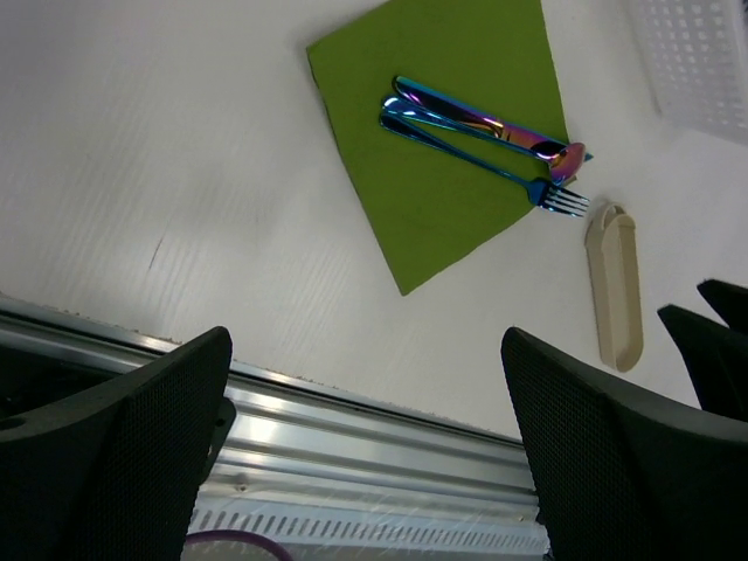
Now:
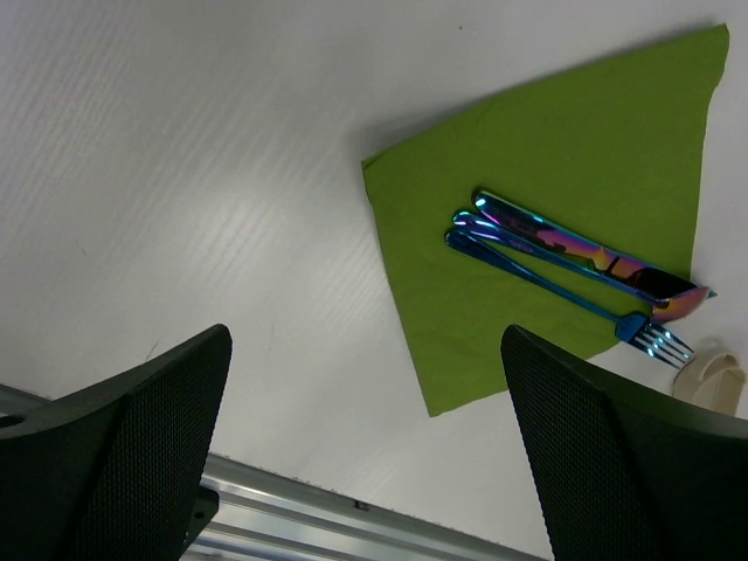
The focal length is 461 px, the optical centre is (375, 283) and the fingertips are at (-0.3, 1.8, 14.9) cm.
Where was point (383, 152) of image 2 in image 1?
[321, 39]
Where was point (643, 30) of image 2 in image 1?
out of view
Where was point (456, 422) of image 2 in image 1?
[425, 300]
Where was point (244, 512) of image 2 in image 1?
[259, 422]
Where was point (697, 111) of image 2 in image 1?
[533, 4]
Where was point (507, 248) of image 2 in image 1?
[430, 126]
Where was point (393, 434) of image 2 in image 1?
[376, 319]
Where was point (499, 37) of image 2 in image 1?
out of view
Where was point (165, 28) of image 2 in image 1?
out of view
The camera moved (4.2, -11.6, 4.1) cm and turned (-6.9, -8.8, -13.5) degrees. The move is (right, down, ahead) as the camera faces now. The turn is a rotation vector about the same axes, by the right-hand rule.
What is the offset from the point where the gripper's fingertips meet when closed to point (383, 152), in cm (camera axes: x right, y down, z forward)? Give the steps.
In image 1: (321, 39)
Lens distortion: small
Corrected for the turn = (321, 39) rotated by (6.9, 8.8, 13.5) degrees = (460, -36)
Parallax in y = -36 - 152 = -188 px
Pixels from centre = -36 - 283 = -319 px
Depth = (focal length * move down - pixels from centre * move ahead) / parallax = (461 * (-11.6) - (-319) * 4.1) / (-188) = (-5347.6 - (-1307.9)) / (-188) = -4039.7 / (-188) = 21.5 cm
Right of the camera = (x - centre x) * depth / focal length = (383 - 375) * 21.5 / 461 = 0.4 cm
Down from the camera = (y - centre y) * depth / focal length = (152 - 283) * 21.5 / 461 = -6.1 cm
Offset = (right, down, depth) - fingertips = (0.4, -6.1, 21.5) - (-0.3, 1.8, 14.9) = (0.7, -7.9, 6.6) cm
Would closing now pinch that exact spot? no
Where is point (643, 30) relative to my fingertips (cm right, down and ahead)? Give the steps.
In image 1: out of view, so can't triangulate
Depth ~ 22.6 cm
Right of the camera ~ 13.4 cm
Down from the camera ~ -12.6 cm
Offset = (right, down, depth) - fingertips = (13.4, -12.6, 22.6) - (-0.3, 1.8, 14.9) = (13.7, -14.4, 7.7) cm
Would closing now pinch that exact spot? no
